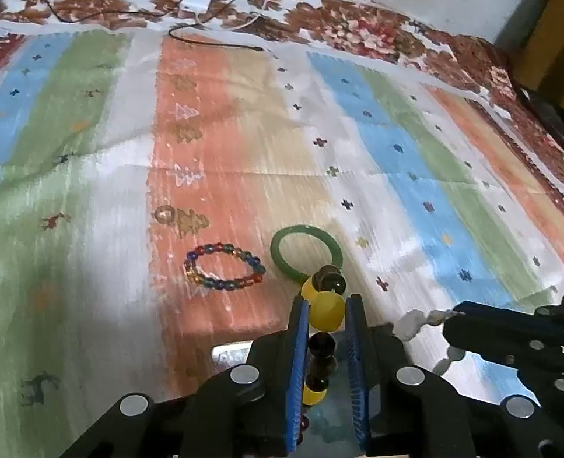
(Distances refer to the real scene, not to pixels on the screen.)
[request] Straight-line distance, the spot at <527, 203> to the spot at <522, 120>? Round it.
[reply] 54 centimeters or so.
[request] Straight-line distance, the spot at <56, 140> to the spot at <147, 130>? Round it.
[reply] 12 centimeters or so.
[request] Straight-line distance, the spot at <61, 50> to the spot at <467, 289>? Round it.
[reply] 74 centimeters or so.
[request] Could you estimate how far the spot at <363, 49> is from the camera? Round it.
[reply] It's about 85 centimeters away.
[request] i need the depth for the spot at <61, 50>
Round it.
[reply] The depth is 49 centimeters.
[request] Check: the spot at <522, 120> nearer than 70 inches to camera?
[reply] yes
